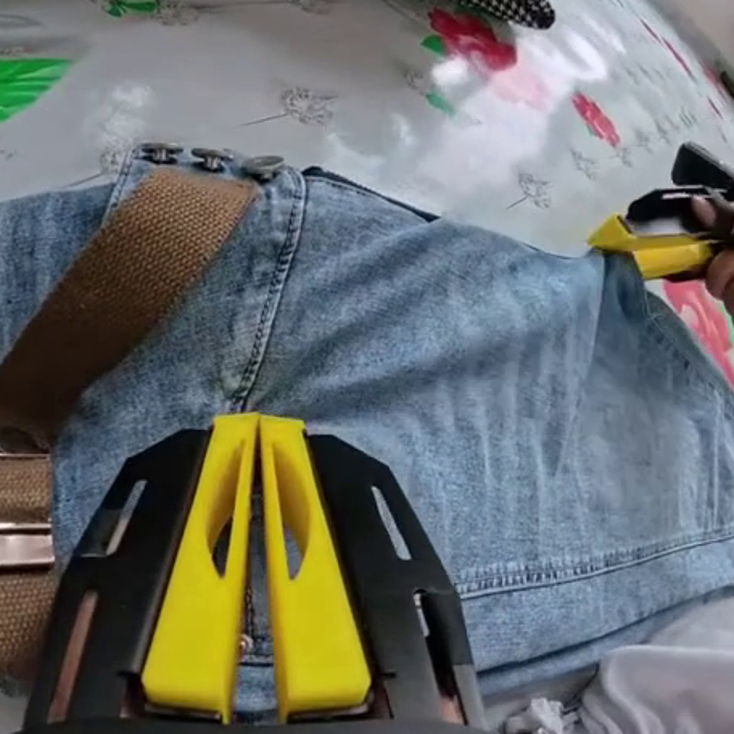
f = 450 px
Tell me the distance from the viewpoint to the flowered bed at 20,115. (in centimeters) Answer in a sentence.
The estimated depth of the flowered bed at 20,115 from the camera is 18.3 centimeters.
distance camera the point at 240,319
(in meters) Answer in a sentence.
The point at 240,319 lies at roughly 0.173 meters from the camera.
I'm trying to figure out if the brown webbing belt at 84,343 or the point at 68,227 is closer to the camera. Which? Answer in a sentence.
Looking at the brown webbing belt at 84,343 and the point at 68,227, the camera sits closer to the brown webbing belt at 84,343.
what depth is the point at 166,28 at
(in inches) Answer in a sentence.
The distance from the camera to the point at 166,28 is 9.6 inches.
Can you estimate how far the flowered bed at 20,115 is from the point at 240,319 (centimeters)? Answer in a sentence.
The distance separating the point at 240,319 and the flowered bed at 20,115 is roughly 18.9 centimeters.
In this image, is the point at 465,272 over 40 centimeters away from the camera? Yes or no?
no
